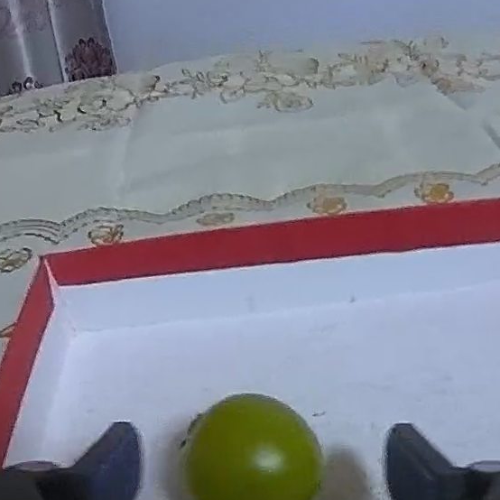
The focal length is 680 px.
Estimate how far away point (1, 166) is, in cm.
39.3
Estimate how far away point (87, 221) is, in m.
0.327
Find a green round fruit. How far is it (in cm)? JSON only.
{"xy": [250, 456], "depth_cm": 16.0}
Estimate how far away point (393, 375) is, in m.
0.217
